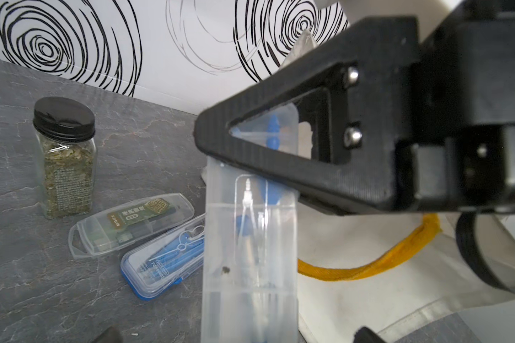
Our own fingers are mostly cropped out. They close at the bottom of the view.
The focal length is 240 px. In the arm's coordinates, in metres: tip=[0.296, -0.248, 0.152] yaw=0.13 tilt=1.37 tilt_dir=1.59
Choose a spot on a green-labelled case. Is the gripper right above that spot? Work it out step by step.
Green-labelled case: at (129, 223)
Spot straight below the gripper: below the picture
Error right in the picture ≈ -0.067 m
Error up in the picture ≈ 0.142 m
Picture right, in the arm's axes = (cos(yaw), sin(yaw)) = (cos(0.13), sin(0.13)) = (0.992, 0.130)
Picture up, in the arm's axes = (-sin(yaw), cos(yaw)) = (-0.130, 0.992)
Move = error right × picture right + error up × picture up = -0.067 × (0.992, 0.130) + 0.142 × (-0.130, 0.992) = (-0.085, 0.132) m
Goal = tip + move = (0.296, -0.248) + (-0.085, 0.132) = (0.211, -0.116) m
Distance to move = √((-0.085)² + 0.132²) = 0.157 m
Lined up (within 0.02 m)? 0.157 ≥ 0.02, so no
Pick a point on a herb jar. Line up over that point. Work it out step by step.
Herb jar: at (64, 157)
Spot straight below the gripper: below the picture
Error right in the picture ≈ -0.128 m
Error up in the picture ≈ 0.136 m
Picture right, in the arm's axes = (cos(yaw), sin(yaw)) = (cos(0.13), sin(0.13)) = (0.992, 0.130)
Picture up, in the arm's axes = (-sin(yaw), cos(yaw)) = (-0.130, 0.992)
Move = error right × picture right + error up × picture up = -0.128 × (0.992, 0.130) + 0.136 × (-0.130, 0.992) = (-0.145, 0.118) m
Goal = tip + move = (0.296, -0.248) + (-0.145, 0.118) = (0.151, -0.130) m
Distance to move = √((-0.145)² + 0.118²) = 0.187 m
Lined up before moving (within 0.02 m)? 0.187 ≥ 0.02, so no
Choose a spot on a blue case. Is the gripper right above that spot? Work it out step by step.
Blue case: at (162, 263)
Spot straight below the gripper: below the picture
Error right in the picture ≈ -0.022 m
Error up in the picture ≈ 0.109 m
Picture right, in the arm's axes = (cos(yaw), sin(yaw)) = (cos(0.13), sin(0.13)) = (0.992, 0.130)
Picture up, in the arm's axes = (-sin(yaw), cos(yaw)) = (-0.130, 0.992)
Move = error right × picture right + error up × picture up = -0.022 × (0.992, 0.130) + 0.109 × (-0.130, 0.992) = (-0.036, 0.105) m
Goal = tip + move = (0.296, -0.248) + (-0.036, 0.105) = (0.260, -0.143) m
Distance to move = √((-0.036)² + 0.105²) = 0.111 m
Lined up (within 0.02 m)? 0.111 ≥ 0.02, so no
